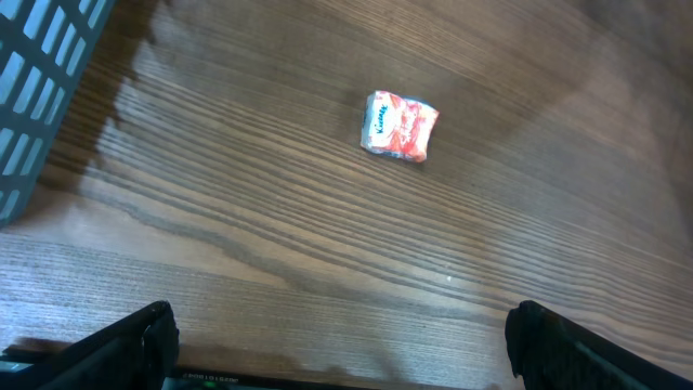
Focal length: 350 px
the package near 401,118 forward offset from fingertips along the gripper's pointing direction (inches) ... 10.3
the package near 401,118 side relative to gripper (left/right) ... right
